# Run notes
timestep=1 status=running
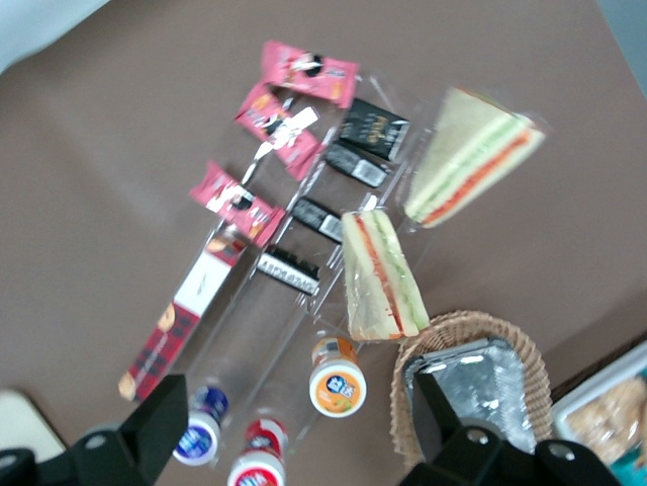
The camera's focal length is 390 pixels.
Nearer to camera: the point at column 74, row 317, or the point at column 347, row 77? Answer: Pretty sure it's the point at column 347, row 77.
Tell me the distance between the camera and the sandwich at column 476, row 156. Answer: Close to 35.4 centimeters.
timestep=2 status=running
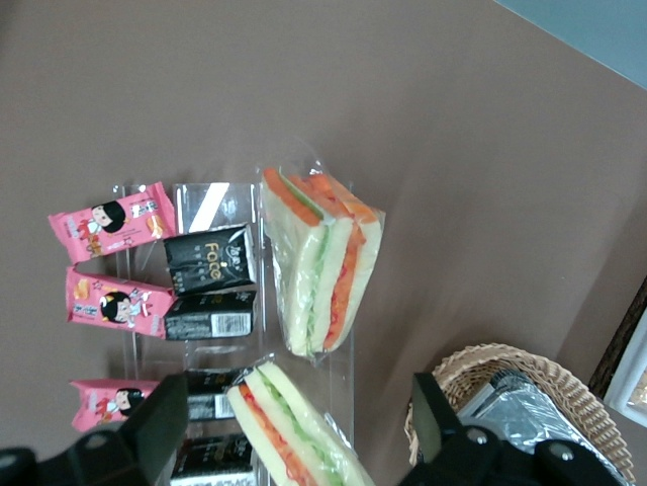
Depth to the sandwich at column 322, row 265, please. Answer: That's 22.8 centimeters.
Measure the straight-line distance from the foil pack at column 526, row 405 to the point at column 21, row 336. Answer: Roughly 58.0 centimeters in a straight line.
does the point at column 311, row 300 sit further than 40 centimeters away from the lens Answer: No.
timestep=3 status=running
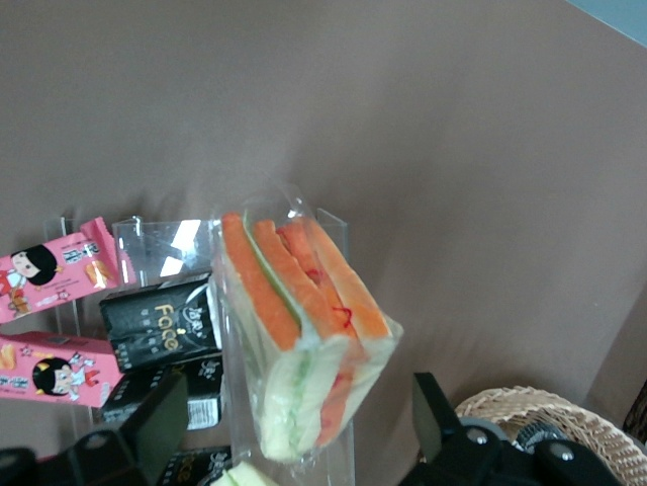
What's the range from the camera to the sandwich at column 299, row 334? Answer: Its depth is about 13.0 centimeters.
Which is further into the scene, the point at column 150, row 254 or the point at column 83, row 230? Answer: The point at column 150, row 254 is deeper.
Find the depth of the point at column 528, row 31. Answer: 37.4 centimeters.
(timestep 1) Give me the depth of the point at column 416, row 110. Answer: The camera is 57.0 centimeters from the point at column 416, row 110.
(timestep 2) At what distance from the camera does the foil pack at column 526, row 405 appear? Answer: 42.4 centimeters from the camera.
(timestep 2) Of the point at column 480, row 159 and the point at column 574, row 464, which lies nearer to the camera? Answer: The point at column 574, row 464 is nearer the lens.
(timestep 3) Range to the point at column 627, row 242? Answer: It's 42.0 centimeters away.
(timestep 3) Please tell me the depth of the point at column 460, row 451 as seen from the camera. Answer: It's about 9.0 centimeters away.
